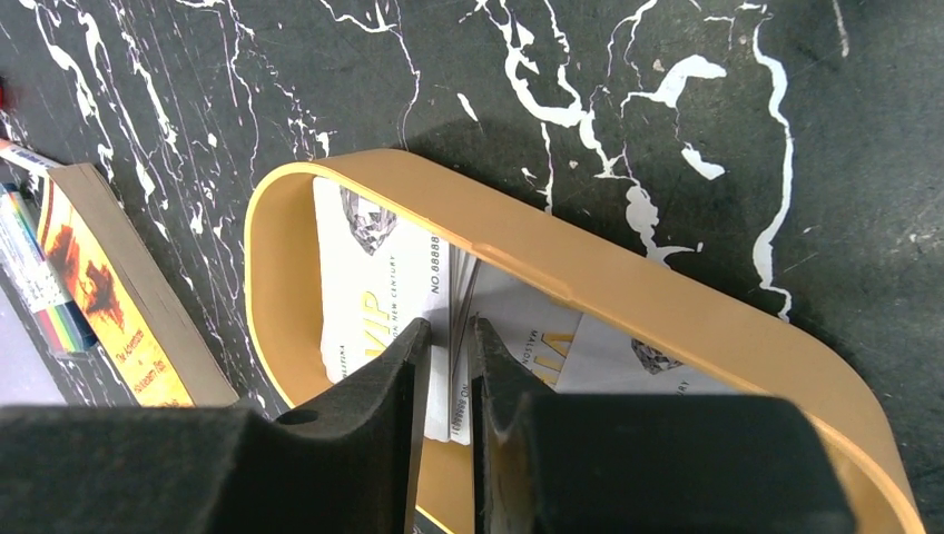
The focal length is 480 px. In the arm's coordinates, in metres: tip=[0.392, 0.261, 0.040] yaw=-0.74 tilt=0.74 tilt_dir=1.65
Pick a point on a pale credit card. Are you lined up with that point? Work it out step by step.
Pale credit card: at (384, 258)
Spot straight below the gripper: (447, 328)
Gap right in the picture ~ -0.020 m
Gap up in the picture ~ 0.021 m
Picture right, in the arm's axes = (cos(yaw), sin(yaw)) = (cos(-0.74), sin(-0.74)) = (0.738, -0.674)
Picture up, in the arm's axes = (-sin(yaw), cos(yaw)) = (0.674, 0.738)
Move = gap right * picture right + gap up * picture up = -0.020 * (0.738, -0.674) + 0.021 * (0.674, 0.738) = (-0.001, 0.029) m
Target = tip + move = (0.392, 0.261) + (-0.001, 0.029) = (0.391, 0.290) m
Length of the move = sqrt((-0.001)**2 + 0.029**2) = 0.029 m
Lined up (within 0.02 m)? 0.029 >= 0.02, so no
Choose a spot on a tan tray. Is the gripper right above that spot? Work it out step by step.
Tan tray: at (726, 338)
Spot straight below the gripper: (447, 328)
Gap right in the picture ~ 0.075 m
Gap up in the picture ~ 0.020 m, ignoring height (the point only appears below the landing spot because of the viewpoint)
Picture right, in the arm's axes = (cos(yaw), sin(yaw)) = (cos(-0.74), sin(-0.74)) = (0.738, -0.674)
Picture up, in the arm's axes = (-sin(yaw), cos(yaw)) = (0.674, 0.738)
Move = gap right * picture right + gap up * picture up = 0.075 * (0.738, -0.674) + 0.020 * (0.674, 0.738) = (0.069, -0.036) m
Target = tip + move = (0.392, 0.261) + (0.069, -0.036) = (0.461, 0.225) m
Length of the move = sqrt(0.069**2 + (-0.036)**2) = 0.078 m
Lined up (within 0.02 m)? 0.078 >= 0.02, so no
